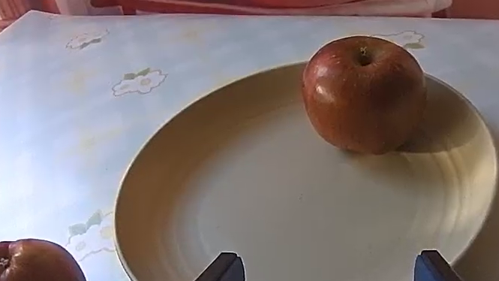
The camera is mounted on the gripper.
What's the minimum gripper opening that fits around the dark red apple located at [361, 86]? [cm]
6.7

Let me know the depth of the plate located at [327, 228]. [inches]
11.4

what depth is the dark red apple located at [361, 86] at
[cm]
29.5

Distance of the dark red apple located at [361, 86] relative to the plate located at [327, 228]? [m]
0.076

